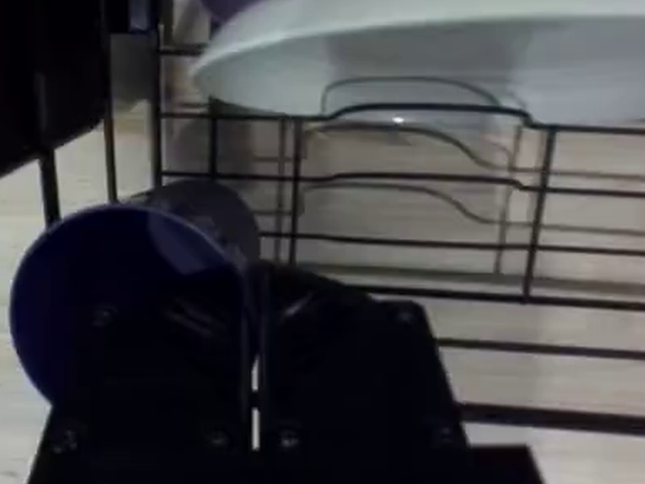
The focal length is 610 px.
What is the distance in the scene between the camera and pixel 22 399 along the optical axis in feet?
1.105

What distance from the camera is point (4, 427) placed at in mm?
343

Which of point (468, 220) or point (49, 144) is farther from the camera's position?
point (468, 220)

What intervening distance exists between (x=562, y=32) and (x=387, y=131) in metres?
0.099

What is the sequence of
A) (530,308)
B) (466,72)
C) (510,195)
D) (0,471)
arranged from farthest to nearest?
(0,471)
(530,308)
(510,195)
(466,72)

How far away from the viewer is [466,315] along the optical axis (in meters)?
0.326

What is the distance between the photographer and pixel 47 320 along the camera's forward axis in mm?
193

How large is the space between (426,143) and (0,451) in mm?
300

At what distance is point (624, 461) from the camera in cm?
35.9

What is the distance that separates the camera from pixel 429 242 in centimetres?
31.0

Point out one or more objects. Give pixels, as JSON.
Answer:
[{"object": "purple cup", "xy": [128, 308]}, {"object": "white plate", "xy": [490, 32]}]

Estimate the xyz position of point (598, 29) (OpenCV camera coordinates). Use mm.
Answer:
(85, -66, 200)

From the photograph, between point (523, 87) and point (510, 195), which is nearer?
point (523, 87)

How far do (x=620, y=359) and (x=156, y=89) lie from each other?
0.270 metres

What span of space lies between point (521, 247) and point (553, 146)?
5.0 cm

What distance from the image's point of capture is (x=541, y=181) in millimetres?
299

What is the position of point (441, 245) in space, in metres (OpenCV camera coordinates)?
(0.057, 0.001, 0.311)

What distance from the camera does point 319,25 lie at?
12.6 centimetres
